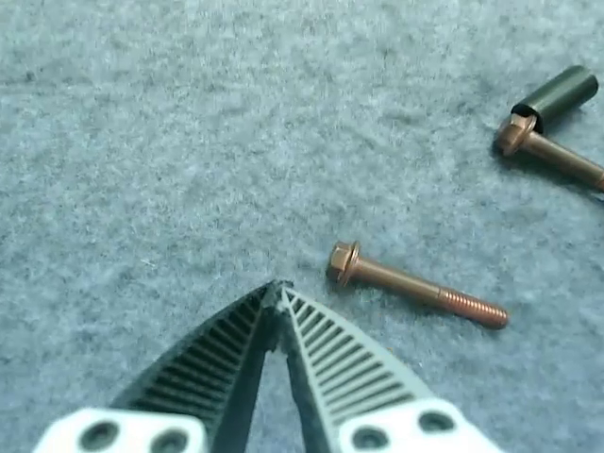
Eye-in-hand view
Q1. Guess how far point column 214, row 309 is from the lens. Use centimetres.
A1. About 18.0 cm

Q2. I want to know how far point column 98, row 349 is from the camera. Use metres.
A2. About 0.177 m

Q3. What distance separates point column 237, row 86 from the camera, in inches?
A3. About 8.3 in

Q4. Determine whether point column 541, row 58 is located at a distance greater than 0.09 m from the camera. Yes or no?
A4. Yes

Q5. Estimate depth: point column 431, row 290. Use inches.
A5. About 6.8 in

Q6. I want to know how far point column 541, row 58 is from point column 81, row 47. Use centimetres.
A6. About 23.1 cm

